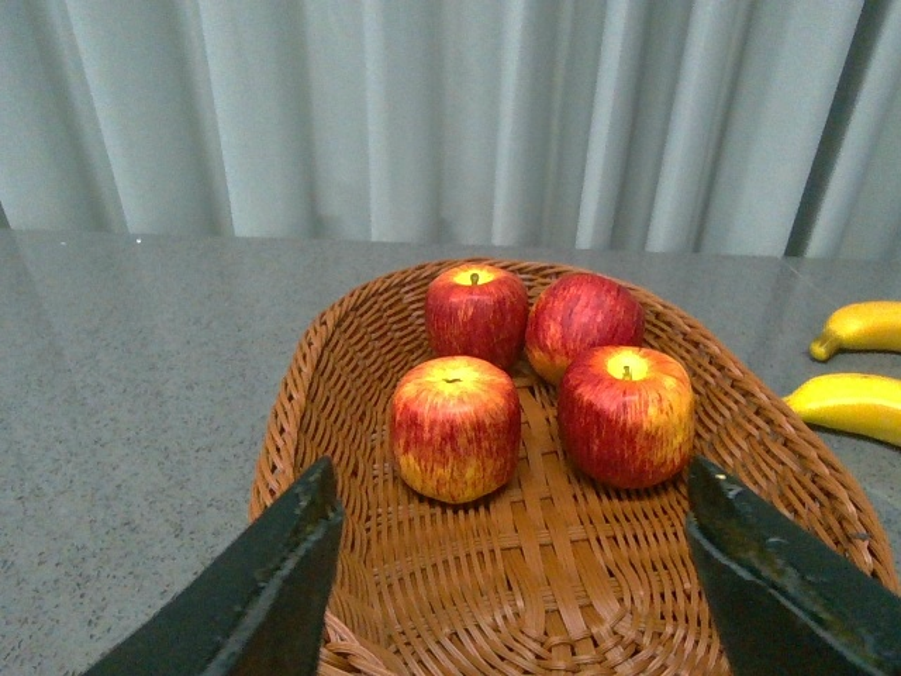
- the apples at pixel column 454, row 427 to the apple basket at pixel column 563, row 565 straight line: 80 mm
- the apples aperture needed: 63 mm
